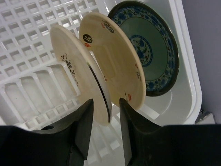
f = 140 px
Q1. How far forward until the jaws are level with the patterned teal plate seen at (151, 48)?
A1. 8.5 cm

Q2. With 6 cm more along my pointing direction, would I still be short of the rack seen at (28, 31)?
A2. yes

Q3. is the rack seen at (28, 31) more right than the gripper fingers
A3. no

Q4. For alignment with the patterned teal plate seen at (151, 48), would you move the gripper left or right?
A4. right

